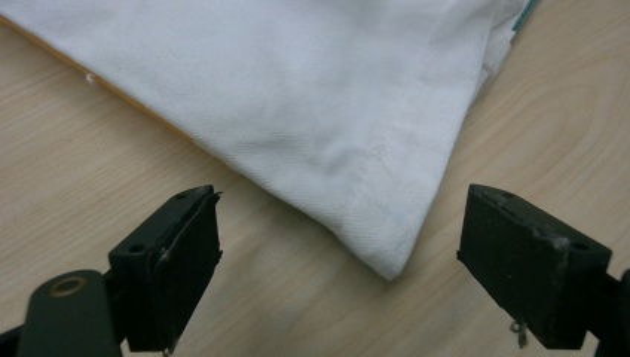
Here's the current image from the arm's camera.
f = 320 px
Input: Estimate depth: the spot at <560, 265>. In meters, please.
Output: 0.062 metres.
Input: I want to know how far the spot at <182, 37> is from the camera. In meters, please.
Output: 0.155 metres.
Input: Distance between the spot at <149, 189> and the spot at <560, 265> please
In meters, please.
Output: 0.133 metres.
Input: Is the spot at <450, 326> nearer than 0.2 metres to the camera or not? Write 1 for yes and 0 for no.
Output: 1
